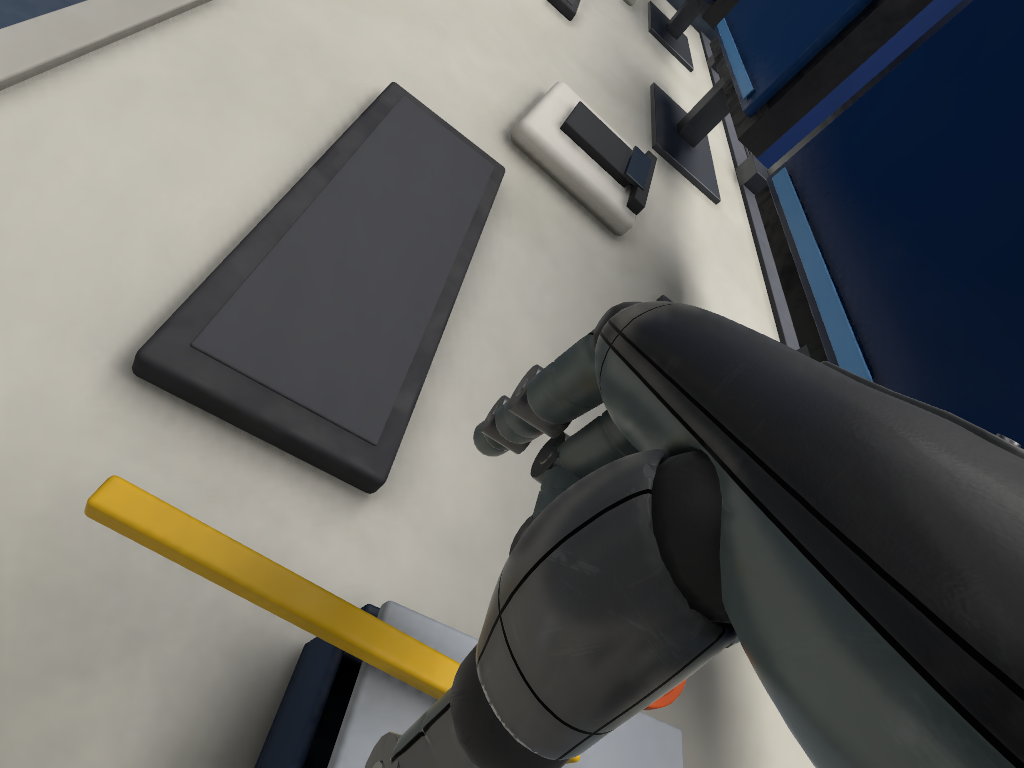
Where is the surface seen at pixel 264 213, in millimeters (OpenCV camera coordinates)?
(-184, -127, 429)

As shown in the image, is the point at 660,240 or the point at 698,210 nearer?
the point at 660,240

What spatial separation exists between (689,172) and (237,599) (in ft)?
3.594

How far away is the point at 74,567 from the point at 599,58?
1.290 m

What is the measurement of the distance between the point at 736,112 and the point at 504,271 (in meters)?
0.706

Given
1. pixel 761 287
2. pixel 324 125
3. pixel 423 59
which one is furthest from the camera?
pixel 761 287

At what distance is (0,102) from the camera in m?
0.349

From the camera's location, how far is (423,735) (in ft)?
0.397

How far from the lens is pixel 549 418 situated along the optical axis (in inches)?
7.29

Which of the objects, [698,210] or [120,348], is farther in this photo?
[698,210]

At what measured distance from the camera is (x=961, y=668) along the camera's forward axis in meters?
0.051

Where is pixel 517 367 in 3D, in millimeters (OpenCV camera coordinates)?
(5, -15, 511)

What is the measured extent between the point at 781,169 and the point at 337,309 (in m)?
0.639

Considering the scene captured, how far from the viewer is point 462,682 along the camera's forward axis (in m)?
0.113

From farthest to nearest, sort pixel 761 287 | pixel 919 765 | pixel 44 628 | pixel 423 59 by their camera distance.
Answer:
pixel 761 287, pixel 423 59, pixel 44 628, pixel 919 765

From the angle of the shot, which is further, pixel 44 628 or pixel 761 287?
pixel 761 287

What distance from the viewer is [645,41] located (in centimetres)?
159.9

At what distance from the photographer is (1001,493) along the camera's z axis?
60 mm

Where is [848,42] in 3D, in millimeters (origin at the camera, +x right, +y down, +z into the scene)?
(492, -500, 844)

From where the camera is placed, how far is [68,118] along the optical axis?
372 millimetres

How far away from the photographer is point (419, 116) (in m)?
0.592

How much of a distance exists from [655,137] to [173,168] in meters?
0.938

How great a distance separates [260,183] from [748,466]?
0.459m
